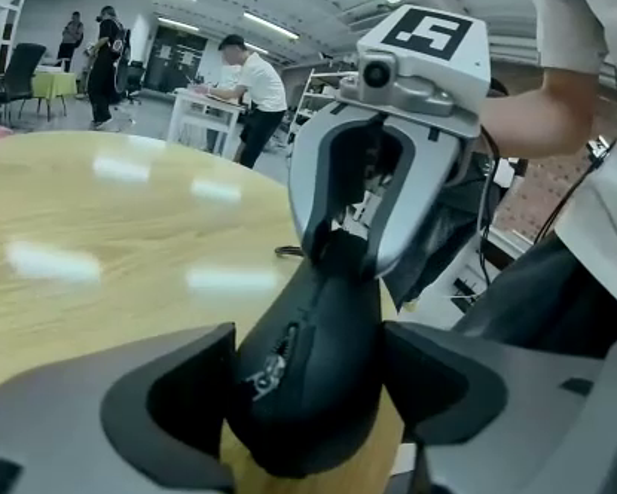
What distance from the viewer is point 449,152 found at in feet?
0.355

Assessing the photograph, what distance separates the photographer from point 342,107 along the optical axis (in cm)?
14.0

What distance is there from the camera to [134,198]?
0.687ft

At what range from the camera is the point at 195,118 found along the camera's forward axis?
5.518 ft

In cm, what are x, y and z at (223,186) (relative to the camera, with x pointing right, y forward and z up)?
(-13.4, 33.2, 9.3)

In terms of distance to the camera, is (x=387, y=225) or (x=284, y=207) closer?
(x=387, y=225)

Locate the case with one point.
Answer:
(312, 344)

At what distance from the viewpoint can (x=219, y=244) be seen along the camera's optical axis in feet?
0.699

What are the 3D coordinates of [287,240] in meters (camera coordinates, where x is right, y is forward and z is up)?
(-0.025, 0.272, 0.008)

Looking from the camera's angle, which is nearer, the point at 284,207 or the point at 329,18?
the point at 284,207

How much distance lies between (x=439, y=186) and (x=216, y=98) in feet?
7.014

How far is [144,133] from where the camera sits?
8.680 ft

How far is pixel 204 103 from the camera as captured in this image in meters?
1.568

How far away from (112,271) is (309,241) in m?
0.145

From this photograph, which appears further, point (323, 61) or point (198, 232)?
point (323, 61)

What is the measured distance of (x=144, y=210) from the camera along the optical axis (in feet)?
0.664

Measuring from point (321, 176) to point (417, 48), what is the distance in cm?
11.2

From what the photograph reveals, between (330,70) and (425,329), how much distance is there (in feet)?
16.258
